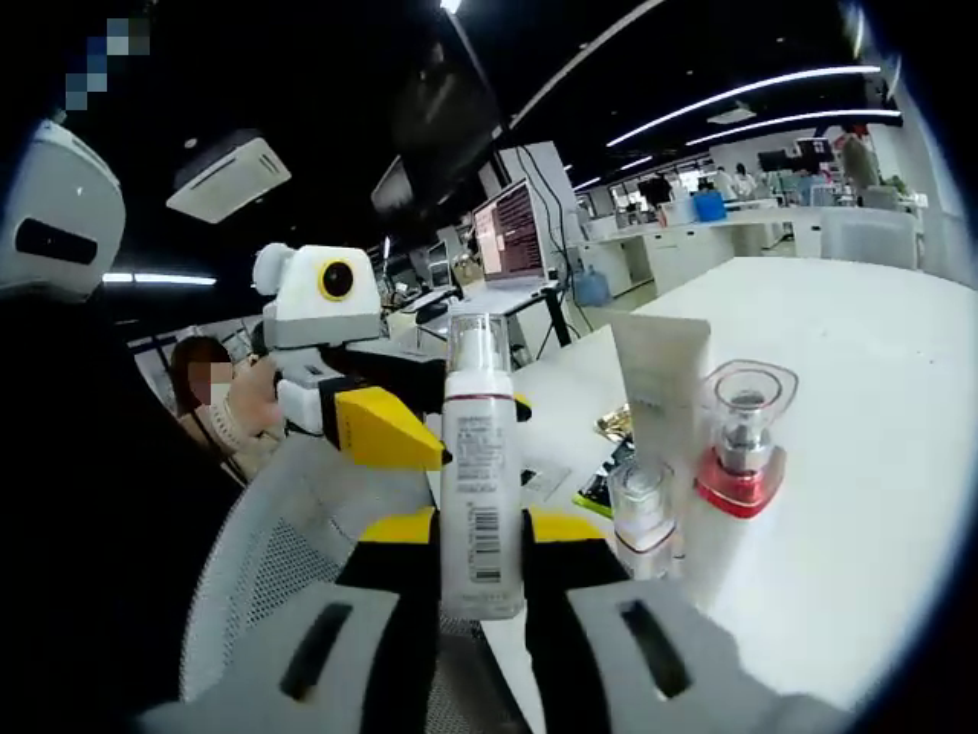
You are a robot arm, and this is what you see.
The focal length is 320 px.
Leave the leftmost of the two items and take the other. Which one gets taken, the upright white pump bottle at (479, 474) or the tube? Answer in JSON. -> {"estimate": "the tube"}
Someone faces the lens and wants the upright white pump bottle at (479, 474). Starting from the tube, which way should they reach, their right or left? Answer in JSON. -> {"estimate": "right"}
